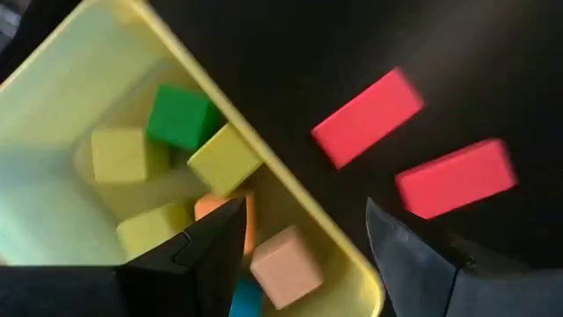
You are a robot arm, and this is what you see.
Point (511, 153) appears at a camera distance of 17.5 centimetres.
The z-distance from the camera to point (378, 125) is 16.4 centimetres.
The direct distance between point (378, 125) and point (390, 63) works out to 4.3 centimetres.
The distance from the camera to point (440, 93) is 17.5 centimetres.
In camera coordinates, point (43, 164) has a depth of 16.1 centimetres.
Relative to point (14, 242), point (390, 63) is further back by 4.5 centimetres.
The camera's distance to point (535, 60) comes out to 17.0 centimetres.
